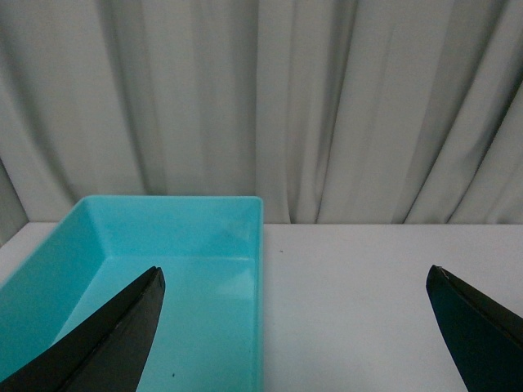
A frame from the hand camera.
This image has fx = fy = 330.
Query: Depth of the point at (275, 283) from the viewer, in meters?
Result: 0.443 m.
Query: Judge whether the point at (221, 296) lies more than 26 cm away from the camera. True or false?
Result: True
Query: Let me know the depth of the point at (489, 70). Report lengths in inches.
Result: It's roughly 15.5 in from the lens.
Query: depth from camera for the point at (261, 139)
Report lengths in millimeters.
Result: The point at (261, 139) sits about 442 mm away.
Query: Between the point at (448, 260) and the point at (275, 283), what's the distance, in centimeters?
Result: It comes to 27.0 cm.
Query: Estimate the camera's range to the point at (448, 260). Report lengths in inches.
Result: About 19.3 in from the camera.
